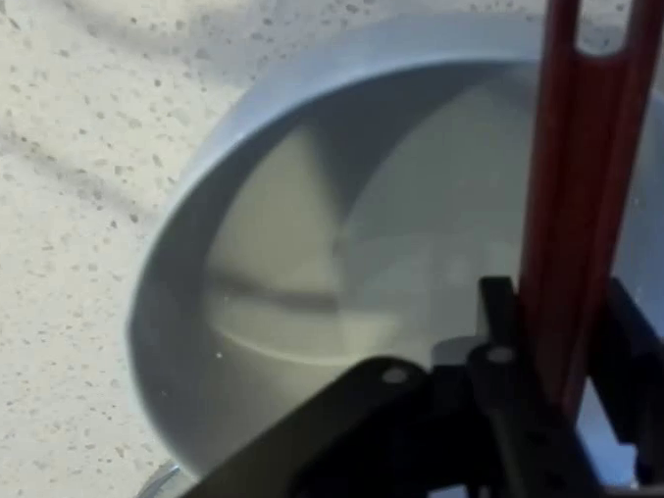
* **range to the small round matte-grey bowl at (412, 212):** 243 millimetres
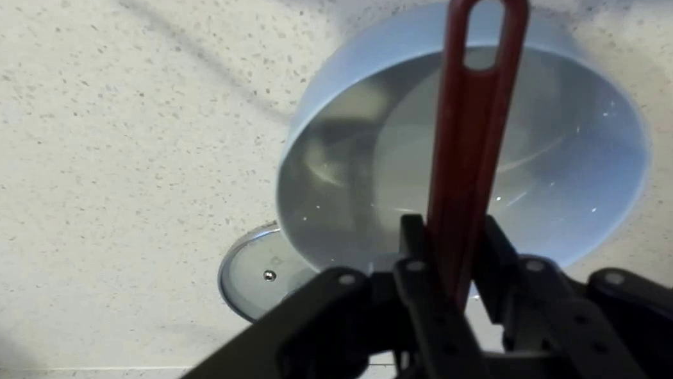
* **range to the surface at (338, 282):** 118 millimetres
